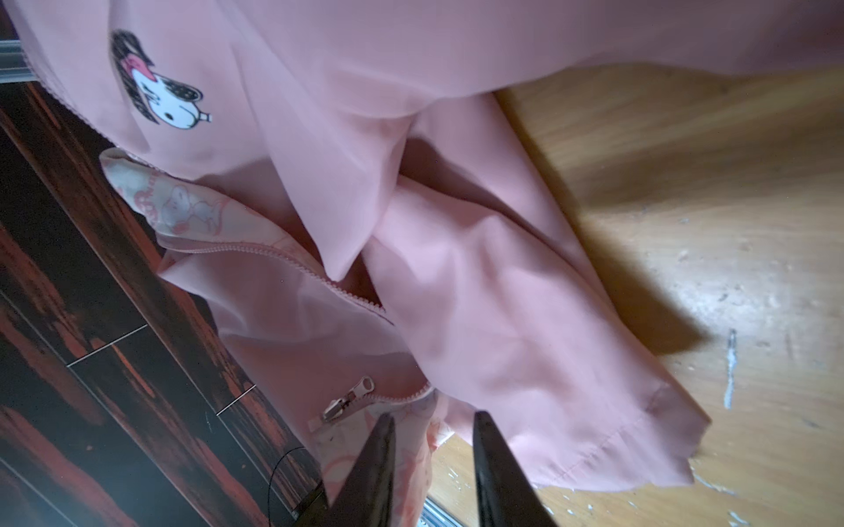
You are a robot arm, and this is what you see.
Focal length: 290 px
**Tell me how much farther the gripper must advance to line up with the metal zipper slider at x=348, y=400. In millimetres, please.**
83

**Tell me whether the metal zipper slider at x=348, y=400 sits left of the fingers. True or false?**
true

